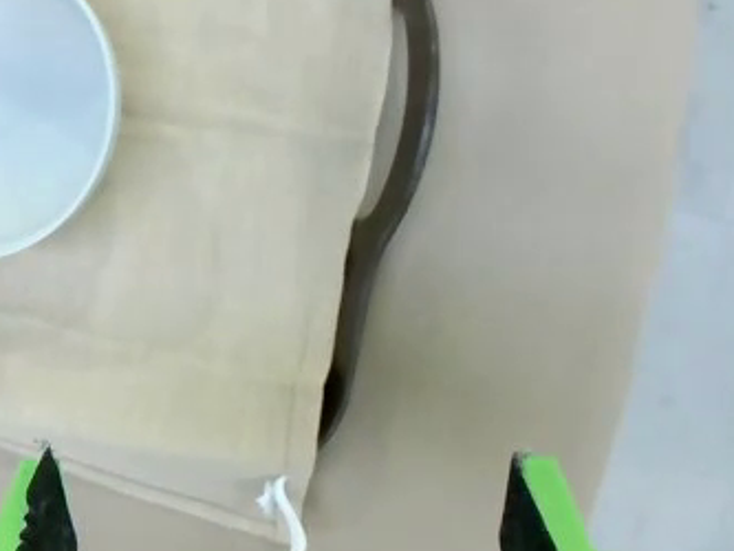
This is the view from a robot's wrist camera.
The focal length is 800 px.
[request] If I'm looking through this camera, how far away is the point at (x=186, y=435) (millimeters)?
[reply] 307 mm.
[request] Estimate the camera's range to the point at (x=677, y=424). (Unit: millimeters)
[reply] 1305 mm.
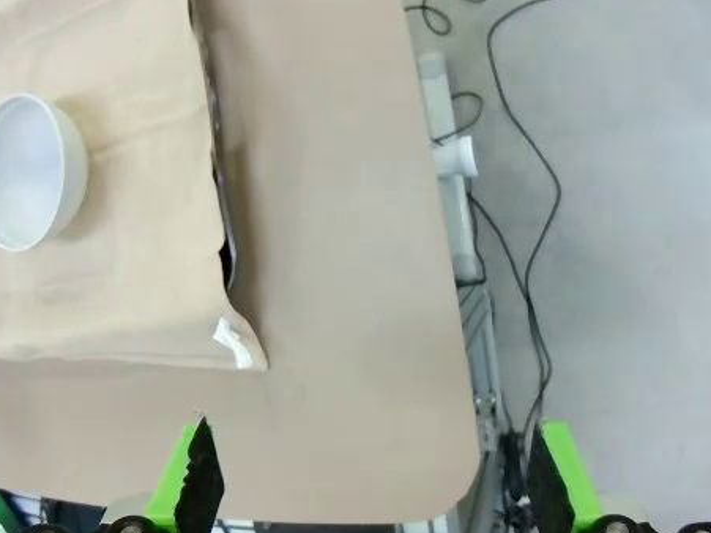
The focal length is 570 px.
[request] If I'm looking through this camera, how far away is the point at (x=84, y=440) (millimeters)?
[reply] 441 mm.
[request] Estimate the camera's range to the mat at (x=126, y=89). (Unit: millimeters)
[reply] 375 mm.
